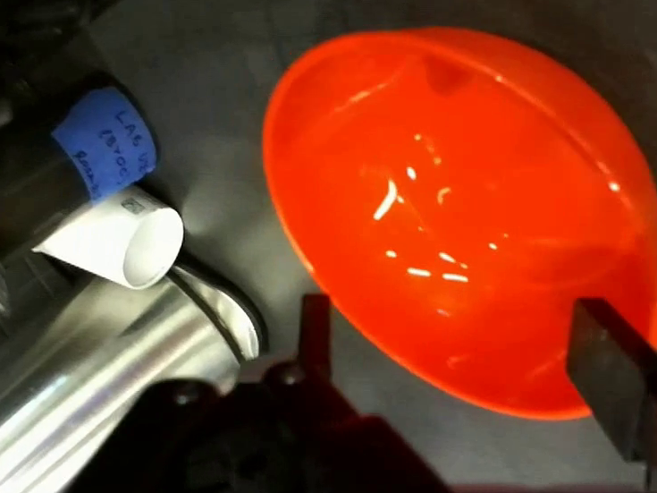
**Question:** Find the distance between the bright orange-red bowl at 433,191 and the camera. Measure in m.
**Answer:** About 0.246 m

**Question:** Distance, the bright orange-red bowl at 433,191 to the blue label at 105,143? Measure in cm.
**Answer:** About 19.6 cm

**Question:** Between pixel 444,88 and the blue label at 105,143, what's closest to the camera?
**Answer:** Pixel 444,88

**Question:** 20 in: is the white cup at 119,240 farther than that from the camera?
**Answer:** No

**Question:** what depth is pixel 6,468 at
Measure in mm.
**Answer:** About 388 mm

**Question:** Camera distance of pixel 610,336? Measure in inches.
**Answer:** About 5.6 in

